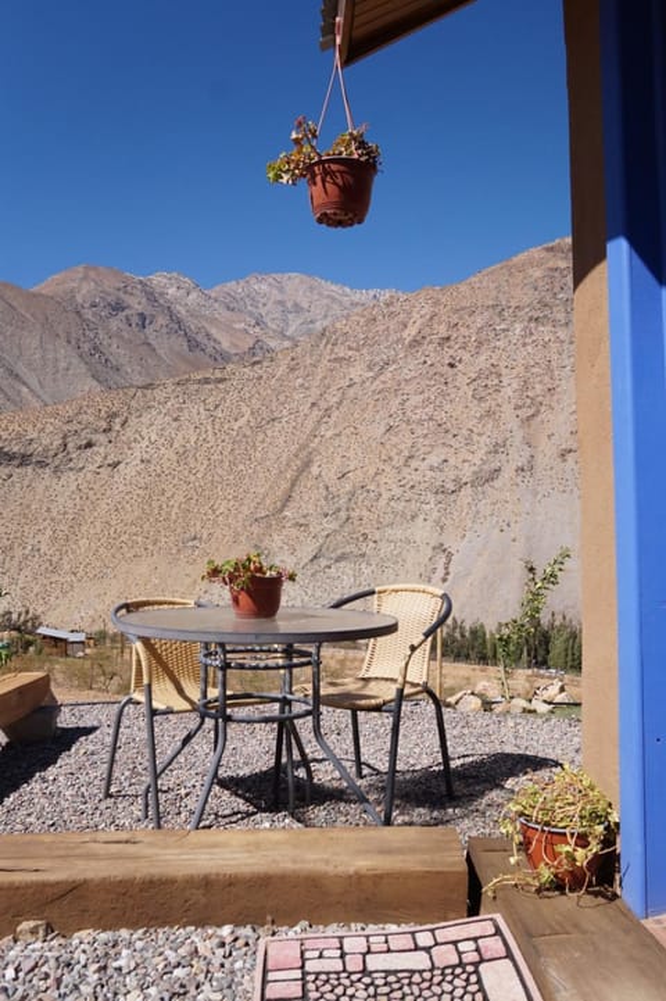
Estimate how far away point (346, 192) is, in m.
3.102
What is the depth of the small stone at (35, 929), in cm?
205.5
